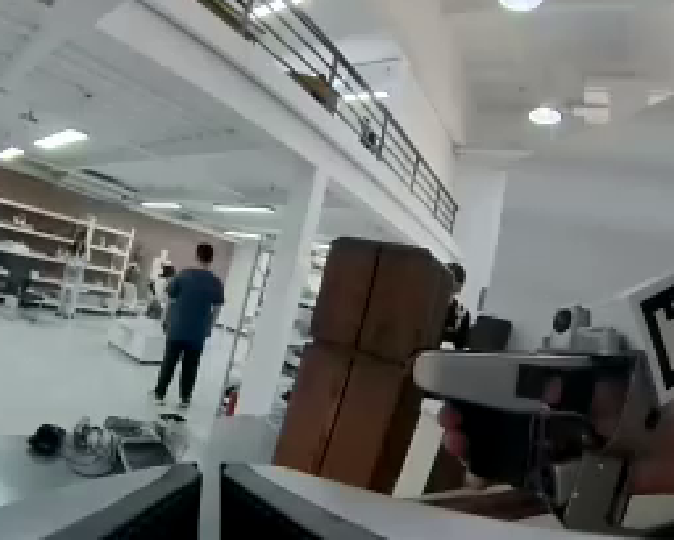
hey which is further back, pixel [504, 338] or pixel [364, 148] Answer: Pixel [364, 148]
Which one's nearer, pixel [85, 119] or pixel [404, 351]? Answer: Pixel [404, 351]
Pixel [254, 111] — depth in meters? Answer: 2.87 m
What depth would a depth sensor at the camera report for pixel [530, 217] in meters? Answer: 1.89 m
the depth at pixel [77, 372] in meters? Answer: 3.73 m
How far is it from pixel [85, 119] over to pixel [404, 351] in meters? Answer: 4.69 m
